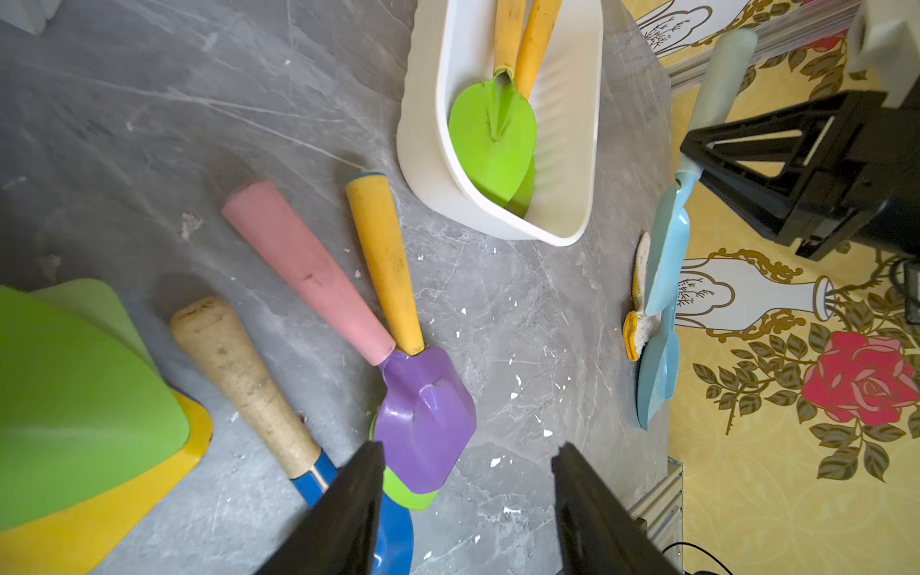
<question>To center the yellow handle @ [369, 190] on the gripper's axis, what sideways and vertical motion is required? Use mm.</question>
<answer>left: 51 mm, up: 48 mm</answer>
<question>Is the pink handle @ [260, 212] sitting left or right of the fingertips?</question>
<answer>left</answer>
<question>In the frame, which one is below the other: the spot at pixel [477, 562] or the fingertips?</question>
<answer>the spot at pixel [477, 562]</answer>
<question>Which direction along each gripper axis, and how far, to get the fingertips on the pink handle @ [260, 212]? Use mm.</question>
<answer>left: 90 mm, up: 48 mm, forward: 78 mm</answer>
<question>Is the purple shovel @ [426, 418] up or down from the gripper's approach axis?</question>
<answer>down</answer>
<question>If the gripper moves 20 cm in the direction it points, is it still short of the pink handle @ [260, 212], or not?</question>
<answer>no</answer>
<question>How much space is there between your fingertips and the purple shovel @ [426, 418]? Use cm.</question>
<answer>10.3 cm</answer>
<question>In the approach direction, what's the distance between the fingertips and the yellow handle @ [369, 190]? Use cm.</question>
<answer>11.9 cm</answer>
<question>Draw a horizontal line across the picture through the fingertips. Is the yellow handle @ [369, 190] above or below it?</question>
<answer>above</answer>
